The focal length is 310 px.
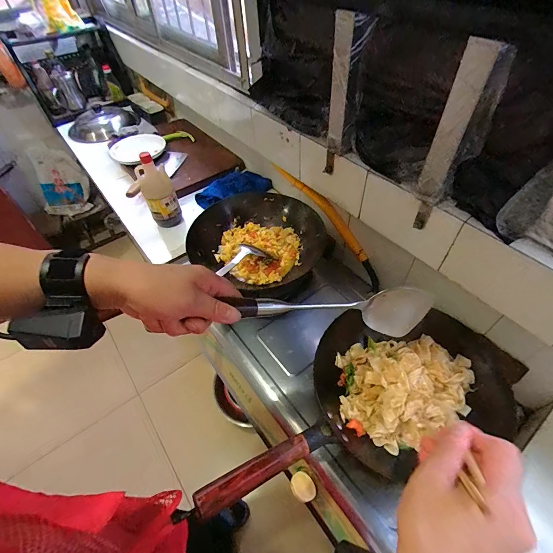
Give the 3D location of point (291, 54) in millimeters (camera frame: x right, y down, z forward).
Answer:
(32, -481, 673)

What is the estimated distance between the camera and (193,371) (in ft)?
5.117

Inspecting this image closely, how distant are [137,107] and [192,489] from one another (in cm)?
174.4

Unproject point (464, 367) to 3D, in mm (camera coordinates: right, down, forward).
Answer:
(324, 157, 535)

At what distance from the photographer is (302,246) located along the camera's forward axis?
773 millimetres

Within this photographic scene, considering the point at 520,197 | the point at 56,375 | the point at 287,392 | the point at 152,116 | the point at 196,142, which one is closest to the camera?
the point at 520,197

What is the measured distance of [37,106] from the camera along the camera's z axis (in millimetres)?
1433

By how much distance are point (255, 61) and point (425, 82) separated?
45.1cm

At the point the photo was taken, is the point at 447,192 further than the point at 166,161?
No

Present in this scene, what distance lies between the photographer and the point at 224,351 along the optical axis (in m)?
0.687

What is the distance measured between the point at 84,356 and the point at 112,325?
0.200 meters

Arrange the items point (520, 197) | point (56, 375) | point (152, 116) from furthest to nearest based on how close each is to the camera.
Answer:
1. point (56, 375)
2. point (152, 116)
3. point (520, 197)

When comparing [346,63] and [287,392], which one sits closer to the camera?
[346,63]

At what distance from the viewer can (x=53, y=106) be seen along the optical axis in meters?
1.374

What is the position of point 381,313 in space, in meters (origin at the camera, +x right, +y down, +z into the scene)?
(0.163, 0.057, 0.483)

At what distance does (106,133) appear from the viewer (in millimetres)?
1322

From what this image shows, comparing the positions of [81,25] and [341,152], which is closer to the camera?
[341,152]

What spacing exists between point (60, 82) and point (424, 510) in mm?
1727

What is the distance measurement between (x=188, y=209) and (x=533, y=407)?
1.073 metres

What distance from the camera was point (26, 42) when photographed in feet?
4.007

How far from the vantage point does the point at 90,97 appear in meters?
1.500

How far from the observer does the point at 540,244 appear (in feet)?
1.469

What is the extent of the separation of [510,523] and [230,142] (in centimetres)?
117.9
